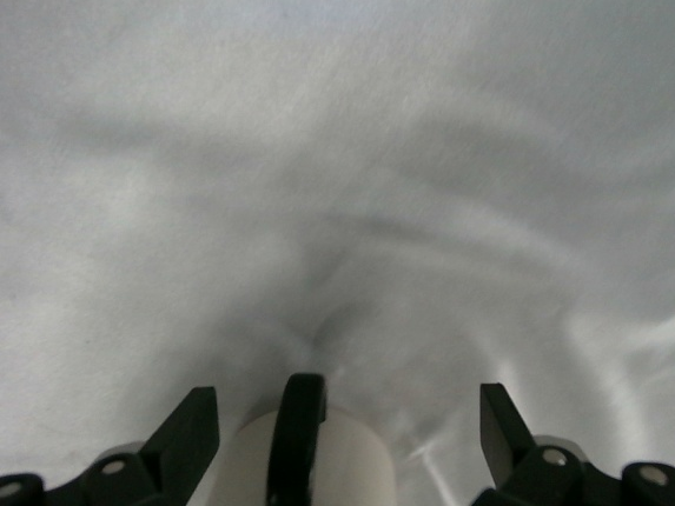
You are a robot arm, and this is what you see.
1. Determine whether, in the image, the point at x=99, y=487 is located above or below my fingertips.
In the image, the point at x=99, y=487 is below the fingertips.
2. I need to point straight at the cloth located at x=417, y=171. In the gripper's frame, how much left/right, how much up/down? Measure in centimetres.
Aligning the claw with the cloth located at x=417, y=171 in the end effector's frame takes 2.7 centimetres to the right and 7.9 centimetres up.
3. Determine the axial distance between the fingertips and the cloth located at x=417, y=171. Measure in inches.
Moving straight along its axis, the tool tip reaches the level of the cloth located at x=417, y=171 after 1.4 inches.
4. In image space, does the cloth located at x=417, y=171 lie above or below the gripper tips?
The cloth located at x=417, y=171 appears above the gripper tips in the picture.
